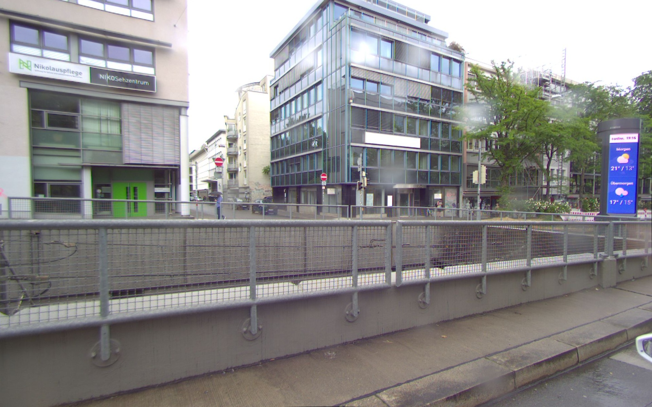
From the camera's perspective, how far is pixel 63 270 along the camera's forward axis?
843cm

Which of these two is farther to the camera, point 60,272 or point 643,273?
point 60,272

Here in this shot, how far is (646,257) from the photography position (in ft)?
23.1

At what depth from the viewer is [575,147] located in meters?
31.2

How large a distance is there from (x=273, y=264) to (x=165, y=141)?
1343 cm

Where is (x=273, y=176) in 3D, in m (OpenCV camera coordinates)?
(-6.78, -3.53, 41.50)

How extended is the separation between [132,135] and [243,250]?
13.6m

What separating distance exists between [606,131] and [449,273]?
29.3ft

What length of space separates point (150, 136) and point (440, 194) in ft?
86.3

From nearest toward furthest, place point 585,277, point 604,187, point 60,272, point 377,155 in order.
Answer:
point 585,277, point 60,272, point 604,187, point 377,155

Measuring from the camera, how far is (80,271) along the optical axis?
861 centimetres

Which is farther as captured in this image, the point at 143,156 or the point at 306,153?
the point at 306,153

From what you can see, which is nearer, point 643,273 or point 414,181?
point 643,273

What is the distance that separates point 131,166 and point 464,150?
30.6 metres

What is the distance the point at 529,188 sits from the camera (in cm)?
4200

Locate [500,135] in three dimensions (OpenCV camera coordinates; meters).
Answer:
(15.91, -6.30, 31.00)

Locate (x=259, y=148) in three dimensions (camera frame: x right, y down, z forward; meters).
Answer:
(-11.08, -8.95, 53.62)

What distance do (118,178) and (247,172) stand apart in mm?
32581

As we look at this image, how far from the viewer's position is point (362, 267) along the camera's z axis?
43.6ft

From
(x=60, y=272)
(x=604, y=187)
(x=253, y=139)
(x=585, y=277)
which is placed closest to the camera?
(x=585, y=277)

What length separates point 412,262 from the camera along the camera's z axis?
579 inches

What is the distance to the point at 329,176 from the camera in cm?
2927

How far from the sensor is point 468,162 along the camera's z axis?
35657 mm
